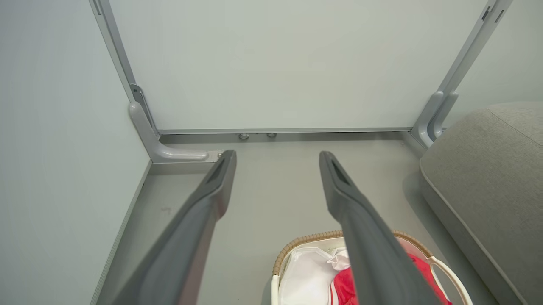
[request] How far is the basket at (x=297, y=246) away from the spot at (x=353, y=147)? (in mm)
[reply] 530 millimetres
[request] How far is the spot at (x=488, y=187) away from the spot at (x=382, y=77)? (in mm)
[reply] 389 millimetres
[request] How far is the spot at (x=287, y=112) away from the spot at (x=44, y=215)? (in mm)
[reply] 583 millimetres
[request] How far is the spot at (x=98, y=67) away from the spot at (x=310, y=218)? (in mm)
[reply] 569 millimetres
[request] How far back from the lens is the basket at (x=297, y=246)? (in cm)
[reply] 36.2 centimetres
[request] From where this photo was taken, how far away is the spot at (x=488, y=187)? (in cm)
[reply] 39.5 centimetres
